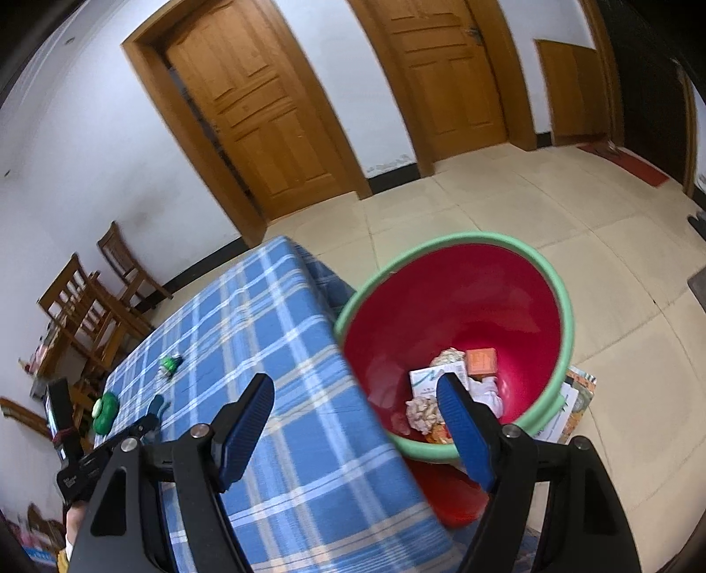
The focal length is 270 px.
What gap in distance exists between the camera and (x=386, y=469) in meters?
0.15

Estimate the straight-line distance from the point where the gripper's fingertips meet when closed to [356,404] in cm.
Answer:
7.3

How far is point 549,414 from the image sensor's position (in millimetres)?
163

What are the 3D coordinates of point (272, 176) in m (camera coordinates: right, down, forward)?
(-0.618, -0.990, 1.841)

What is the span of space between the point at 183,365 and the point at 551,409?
17.01 inches

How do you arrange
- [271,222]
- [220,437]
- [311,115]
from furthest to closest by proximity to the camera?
[271,222] → [311,115] → [220,437]

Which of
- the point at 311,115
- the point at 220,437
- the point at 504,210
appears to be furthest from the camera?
the point at 311,115

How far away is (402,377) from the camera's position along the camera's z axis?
16.50 inches

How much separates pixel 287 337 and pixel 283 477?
142 millimetres

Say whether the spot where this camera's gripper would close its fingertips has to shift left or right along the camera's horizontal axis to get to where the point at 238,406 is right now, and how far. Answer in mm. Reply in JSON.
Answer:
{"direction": "left", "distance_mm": 43}

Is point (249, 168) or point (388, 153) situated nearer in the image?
point (388, 153)

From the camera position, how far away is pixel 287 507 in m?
0.15

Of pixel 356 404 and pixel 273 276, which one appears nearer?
pixel 356 404

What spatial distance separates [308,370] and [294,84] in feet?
6.06

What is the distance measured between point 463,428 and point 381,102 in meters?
1.73

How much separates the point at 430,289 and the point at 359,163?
4.903ft

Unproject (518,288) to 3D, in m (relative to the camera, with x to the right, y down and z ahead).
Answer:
(0.194, -0.021, 0.277)

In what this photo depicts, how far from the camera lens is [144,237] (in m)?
1.70

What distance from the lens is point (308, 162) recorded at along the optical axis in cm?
175.1

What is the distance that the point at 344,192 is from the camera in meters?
1.91

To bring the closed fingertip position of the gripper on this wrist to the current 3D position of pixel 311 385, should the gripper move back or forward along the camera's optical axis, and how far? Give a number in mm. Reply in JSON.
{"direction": "forward", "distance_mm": 92}

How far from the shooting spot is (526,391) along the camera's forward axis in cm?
34.1

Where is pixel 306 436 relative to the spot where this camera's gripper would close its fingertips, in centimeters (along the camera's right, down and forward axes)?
(-3.8, 6.4, 6.1)

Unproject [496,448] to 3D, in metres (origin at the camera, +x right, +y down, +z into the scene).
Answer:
(0.043, 0.042, 0.065)

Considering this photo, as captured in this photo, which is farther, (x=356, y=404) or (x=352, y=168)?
(x=352, y=168)

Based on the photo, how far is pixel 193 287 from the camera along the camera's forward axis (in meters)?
1.99

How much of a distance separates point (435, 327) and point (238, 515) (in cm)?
36.5
